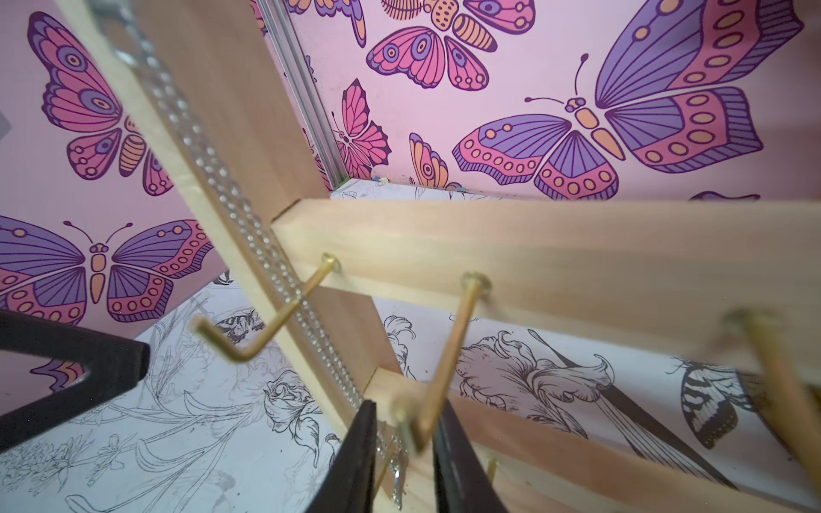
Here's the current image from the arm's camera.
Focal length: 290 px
Prompt: Determine the lateral and vertical displacement of the end effector required to align it with the gold hook @ (263, 337) in the gripper's own frame. Use cm. A rough figure will do. Answer in JSON. Positive means right and down.
Response: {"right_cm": -4, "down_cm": -4}

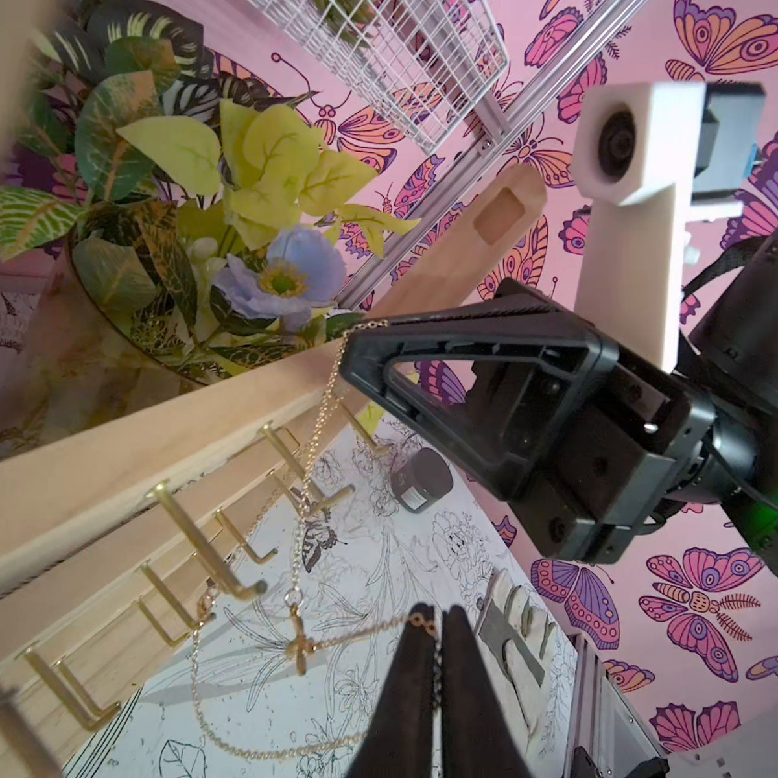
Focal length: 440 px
Prompt: Determine the lateral and vertical displacement of the end effector required to align it with the potted plant @ (243, 212) in the gripper's own frame. Use cm. A rough figure will do. Answer in JSON. Positive means right and down.
Response: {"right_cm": -10, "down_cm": -6}

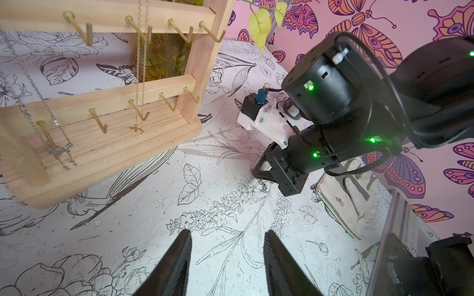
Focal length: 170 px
Prompt: Determine the lateral and vertical displacement of the end effector required to align it with the hook @ (86, 36) in the gripper's own frame. Use cm. A rough figure will do. Answer in JSON. Positive means right and down.
Response: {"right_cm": -10, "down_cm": -10}

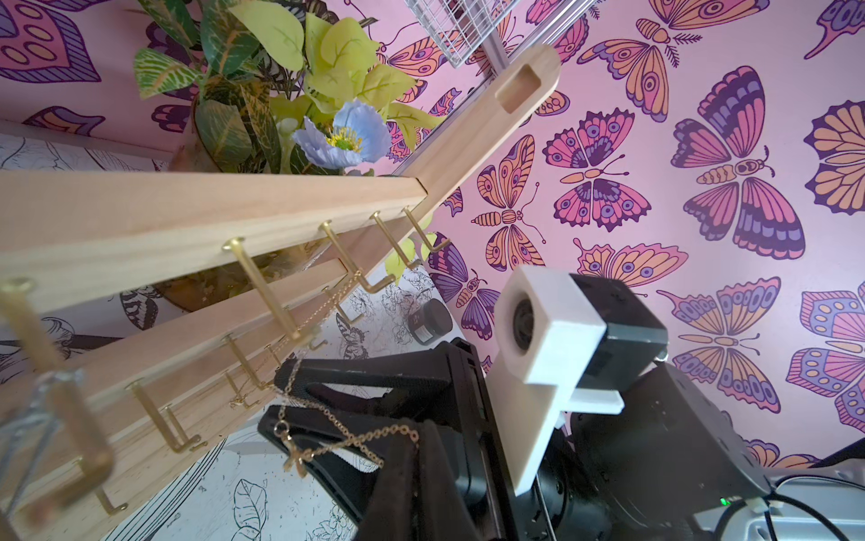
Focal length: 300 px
Prompt: Determine the lateral and vertical displacement of the end effector required to align it with the potted plant @ (262, 98) in the gripper's own frame. Use cm. A rough figure will do. Answer in JSON. Use signs: + is right and down.
Response: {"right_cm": -12, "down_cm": -9}

